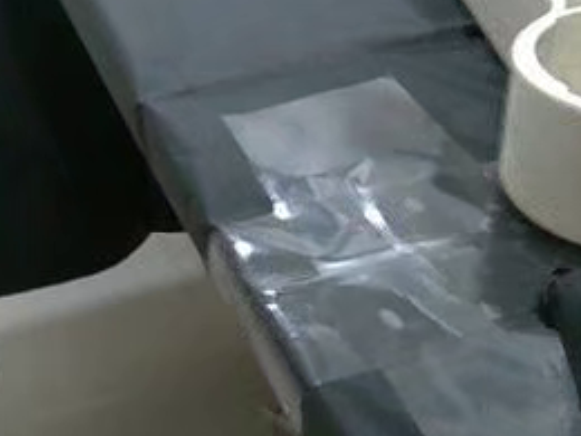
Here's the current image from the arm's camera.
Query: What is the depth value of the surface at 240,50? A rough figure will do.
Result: about 12 inches
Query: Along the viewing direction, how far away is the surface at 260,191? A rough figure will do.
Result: about 9 inches
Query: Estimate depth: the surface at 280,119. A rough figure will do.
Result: about 10 inches
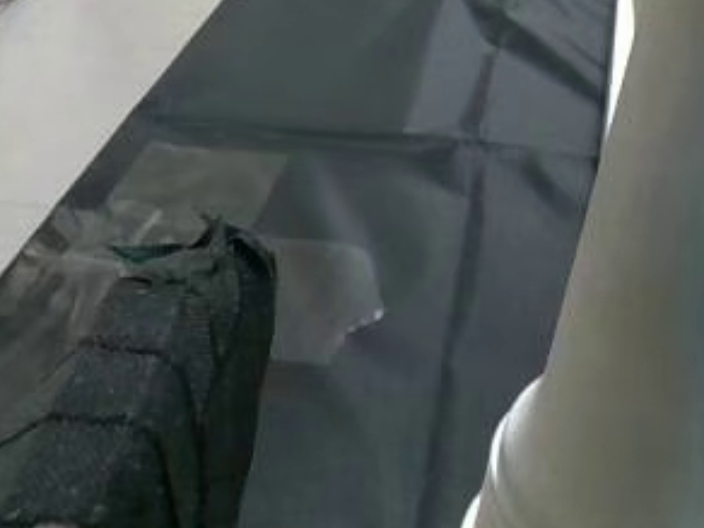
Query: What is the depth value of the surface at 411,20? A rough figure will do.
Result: about 17 inches
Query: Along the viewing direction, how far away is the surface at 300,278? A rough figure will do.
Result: about 12 inches
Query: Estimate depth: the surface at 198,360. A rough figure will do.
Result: about 3 inches
